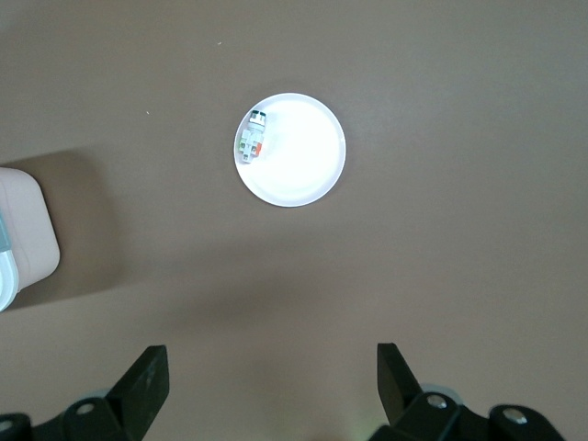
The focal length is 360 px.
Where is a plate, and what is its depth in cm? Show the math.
Position in the image: (297, 167)
Edge pixels: (250, 189), (329, 110)
Size in pixels = √((329 - 250)² + (189 - 110)²) = 112 px
Actual size ≈ 18.6 cm
Depth = focal length × actual size / size in pixels = 360 × 18.6 / 112 = 59.8 cm
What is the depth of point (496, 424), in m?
0.09
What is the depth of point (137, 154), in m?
0.61
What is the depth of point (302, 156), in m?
0.60
